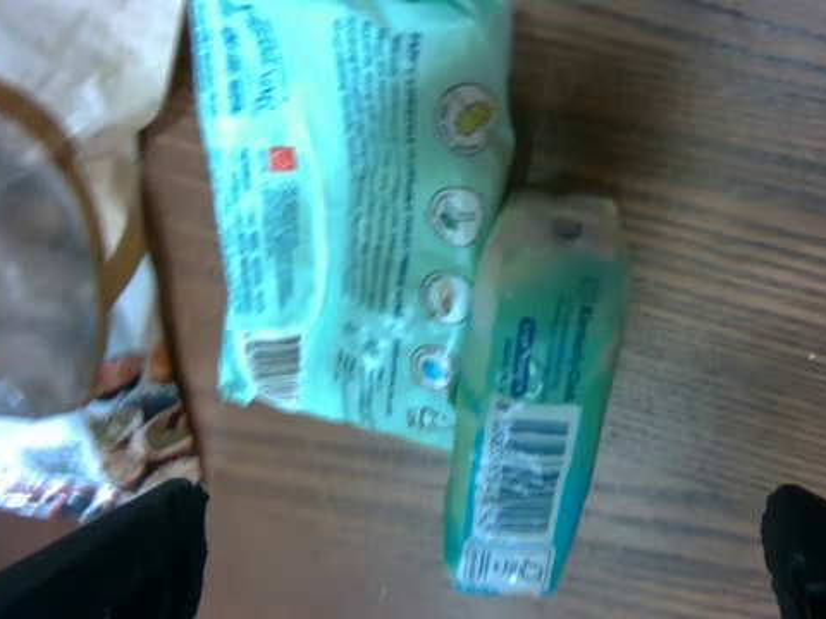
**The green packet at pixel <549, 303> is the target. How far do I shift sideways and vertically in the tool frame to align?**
right 0.8 cm and up 3.5 cm

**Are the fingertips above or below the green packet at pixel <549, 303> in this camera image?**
below

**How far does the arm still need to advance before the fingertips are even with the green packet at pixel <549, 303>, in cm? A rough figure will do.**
approx. 1 centimetre

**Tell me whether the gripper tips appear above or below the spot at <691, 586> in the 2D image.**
above

